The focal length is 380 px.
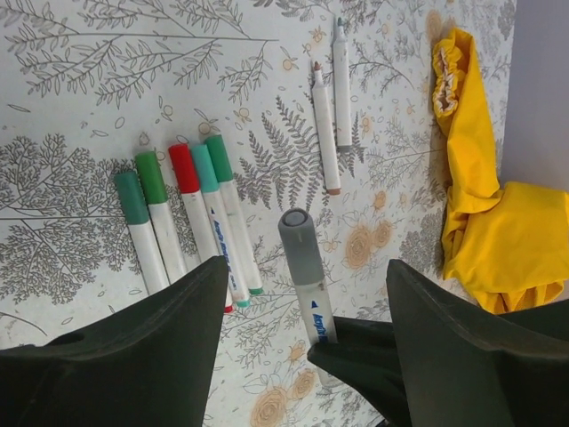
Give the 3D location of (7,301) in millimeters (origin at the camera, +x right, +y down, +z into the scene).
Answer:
(-139, 44, 203)

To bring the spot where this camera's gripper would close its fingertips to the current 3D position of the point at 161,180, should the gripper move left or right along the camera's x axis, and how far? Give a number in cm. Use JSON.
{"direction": "left", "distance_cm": 8.4}

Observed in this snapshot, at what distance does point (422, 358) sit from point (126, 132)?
7.93 inches

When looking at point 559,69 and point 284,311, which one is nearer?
point 284,311

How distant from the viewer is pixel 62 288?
0.218 m

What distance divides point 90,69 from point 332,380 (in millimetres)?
337

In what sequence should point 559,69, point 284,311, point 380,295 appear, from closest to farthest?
point 284,311 → point 380,295 → point 559,69

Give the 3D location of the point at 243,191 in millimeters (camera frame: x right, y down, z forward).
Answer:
(-30, -16, 286)

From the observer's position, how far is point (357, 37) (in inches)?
13.51

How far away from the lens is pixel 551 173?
0.596 meters

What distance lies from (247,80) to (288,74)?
0.129ft

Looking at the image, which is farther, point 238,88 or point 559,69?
point 559,69

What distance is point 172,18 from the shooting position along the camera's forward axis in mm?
236

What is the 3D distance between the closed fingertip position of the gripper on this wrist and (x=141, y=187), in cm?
13.3

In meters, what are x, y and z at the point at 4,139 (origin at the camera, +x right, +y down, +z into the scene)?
(-0.134, -0.036, 0.193)

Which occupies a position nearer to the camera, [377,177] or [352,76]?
[352,76]

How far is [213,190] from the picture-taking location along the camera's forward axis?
25.8 centimetres

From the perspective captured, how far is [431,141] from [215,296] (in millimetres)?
396

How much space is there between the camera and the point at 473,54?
42.3cm

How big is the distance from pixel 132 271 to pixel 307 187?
0.503 feet

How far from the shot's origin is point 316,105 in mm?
317

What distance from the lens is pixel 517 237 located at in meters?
0.485

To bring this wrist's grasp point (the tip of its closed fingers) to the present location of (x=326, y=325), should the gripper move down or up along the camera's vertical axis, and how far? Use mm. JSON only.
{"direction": "down", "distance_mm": 29}

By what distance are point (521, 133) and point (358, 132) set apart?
0.430 m

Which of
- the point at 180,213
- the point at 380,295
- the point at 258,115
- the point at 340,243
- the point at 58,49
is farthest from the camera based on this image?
the point at 380,295

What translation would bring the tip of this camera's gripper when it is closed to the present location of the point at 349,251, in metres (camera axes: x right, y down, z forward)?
(0.055, 0.017, 0.228)

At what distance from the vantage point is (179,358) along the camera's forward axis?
9.6cm
